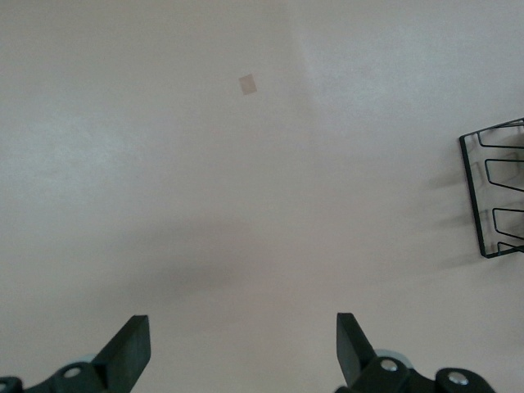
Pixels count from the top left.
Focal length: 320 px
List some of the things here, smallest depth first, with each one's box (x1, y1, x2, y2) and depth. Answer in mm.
beige square piece: [239, 74, 257, 95]; 531 mm
black wire rack: [459, 118, 524, 258]; 540 mm

